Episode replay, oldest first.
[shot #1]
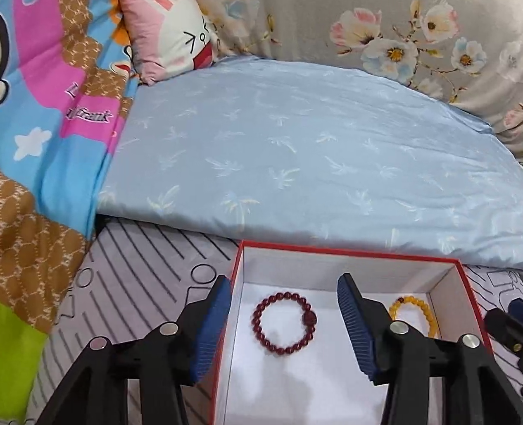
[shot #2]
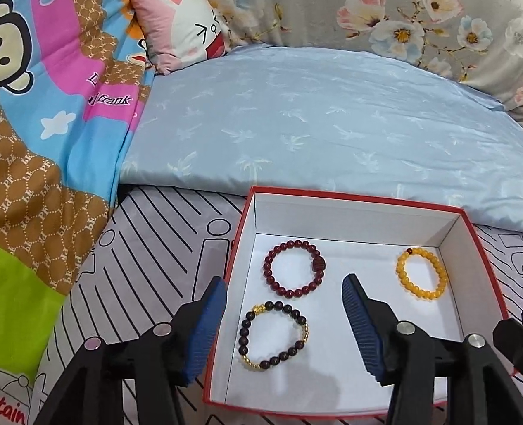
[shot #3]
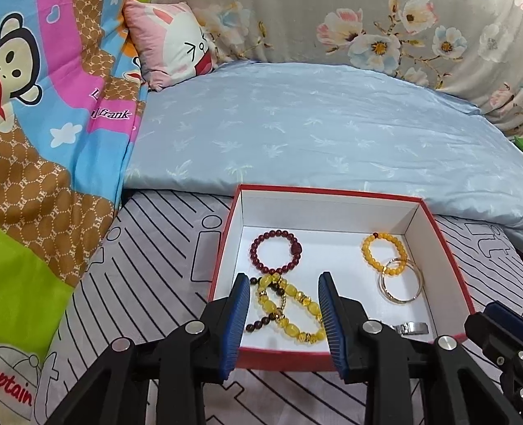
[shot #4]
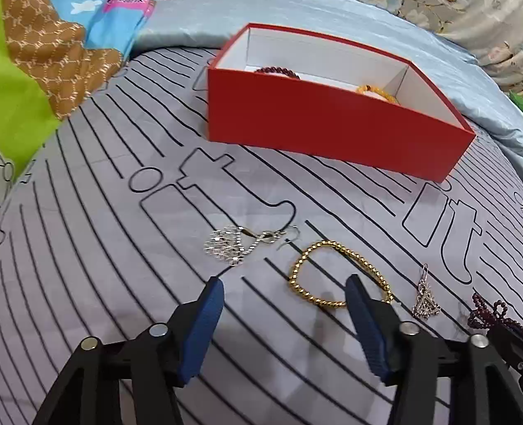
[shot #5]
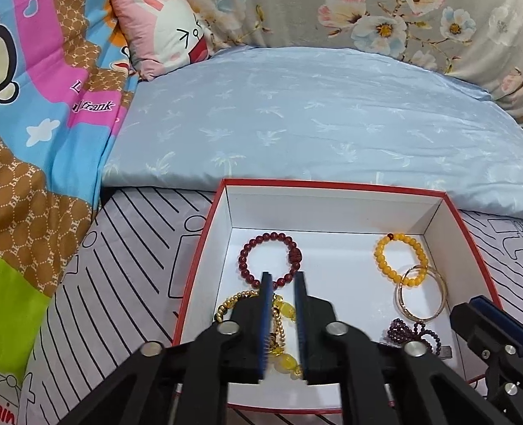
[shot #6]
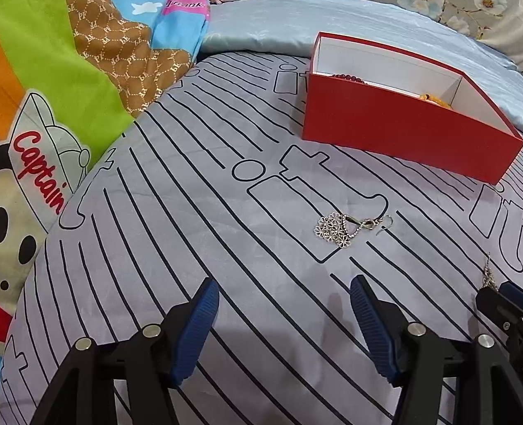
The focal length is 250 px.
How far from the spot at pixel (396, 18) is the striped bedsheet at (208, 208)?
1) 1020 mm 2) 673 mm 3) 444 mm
1) 1020 mm
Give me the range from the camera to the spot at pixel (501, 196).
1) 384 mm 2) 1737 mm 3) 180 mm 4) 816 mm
3) 180 mm
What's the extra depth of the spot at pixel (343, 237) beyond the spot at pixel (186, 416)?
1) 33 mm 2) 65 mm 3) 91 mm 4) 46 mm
2) 65 mm
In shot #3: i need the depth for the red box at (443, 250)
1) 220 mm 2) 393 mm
1) 220 mm
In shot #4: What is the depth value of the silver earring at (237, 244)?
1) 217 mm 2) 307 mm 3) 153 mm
3) 153 mm
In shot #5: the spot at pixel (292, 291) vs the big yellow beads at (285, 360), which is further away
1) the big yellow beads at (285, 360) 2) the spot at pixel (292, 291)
2) the spot at pixel (292, 291)
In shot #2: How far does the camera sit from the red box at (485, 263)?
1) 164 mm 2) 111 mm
1) 164 mm
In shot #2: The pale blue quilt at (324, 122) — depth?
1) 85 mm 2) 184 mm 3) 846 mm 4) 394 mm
4) 394 mm
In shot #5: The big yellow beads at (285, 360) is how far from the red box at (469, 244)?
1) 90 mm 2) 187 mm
2) 187 mm
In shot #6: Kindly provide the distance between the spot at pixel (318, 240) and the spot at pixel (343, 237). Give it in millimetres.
18 mm
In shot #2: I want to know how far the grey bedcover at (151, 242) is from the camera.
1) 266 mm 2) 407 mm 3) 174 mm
1) 266 mm
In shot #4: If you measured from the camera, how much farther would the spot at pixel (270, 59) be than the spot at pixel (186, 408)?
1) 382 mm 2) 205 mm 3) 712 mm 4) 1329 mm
2) 205 mm
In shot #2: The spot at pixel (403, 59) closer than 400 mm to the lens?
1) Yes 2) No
2) No
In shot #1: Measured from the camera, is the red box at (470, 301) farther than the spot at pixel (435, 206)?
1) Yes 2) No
2) No
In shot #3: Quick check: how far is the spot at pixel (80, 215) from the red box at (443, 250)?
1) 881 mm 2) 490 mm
2) 490 mm
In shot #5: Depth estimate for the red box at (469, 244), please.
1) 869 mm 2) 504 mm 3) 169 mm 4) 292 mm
3) 169 mm
